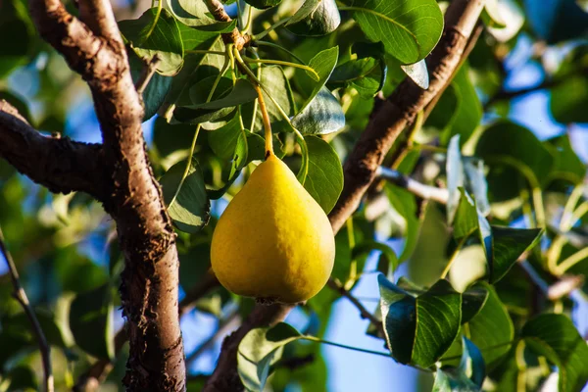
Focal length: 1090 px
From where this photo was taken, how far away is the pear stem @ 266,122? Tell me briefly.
Maybe 582 mm.
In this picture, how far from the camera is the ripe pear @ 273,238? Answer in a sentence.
Its depth is about 545 mm.
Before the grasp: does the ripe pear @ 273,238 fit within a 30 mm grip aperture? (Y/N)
N
